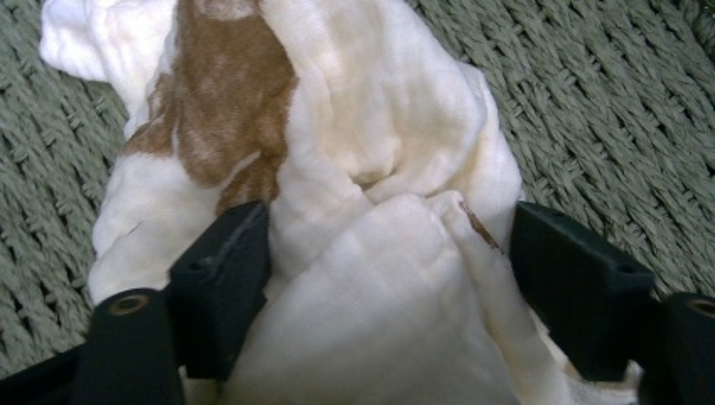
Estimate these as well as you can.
Input: depth from camera for the cloth seen at 371,210
(in centimeters)
Output: approx. 8.4 cm
Input: Need depth of the spot at 665,235 from the camera. (in centimeters)
Output: approx. 10.8 cm
Input: Say the depth of the spot at 159,247. (in centimeters)
Output: approx. 9.0 cm
Input: How far is the spot at 139,154 from where the picture was taken, in centimeters?
Output: approx. 9.4 cm
